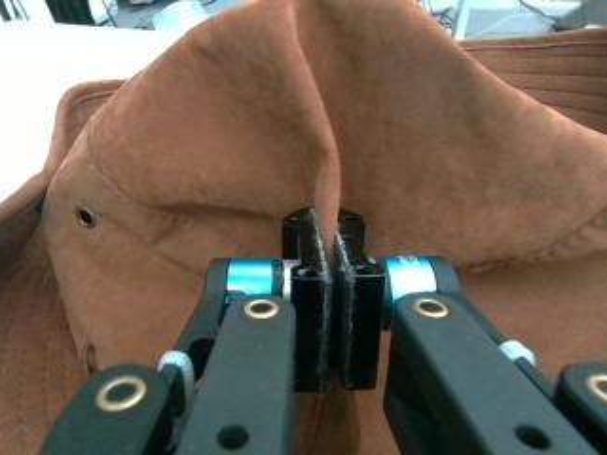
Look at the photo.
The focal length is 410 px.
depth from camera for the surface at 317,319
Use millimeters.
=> Somewhere near 84 mm.
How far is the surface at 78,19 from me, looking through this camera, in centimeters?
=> Close to 113.2 cm.
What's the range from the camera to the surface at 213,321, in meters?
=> Its depth is about 0.075 m.
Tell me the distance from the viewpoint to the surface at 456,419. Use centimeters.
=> It's about 5.3 cm away.
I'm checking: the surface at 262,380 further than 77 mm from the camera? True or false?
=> False.
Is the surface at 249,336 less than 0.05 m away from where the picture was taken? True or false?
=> False.
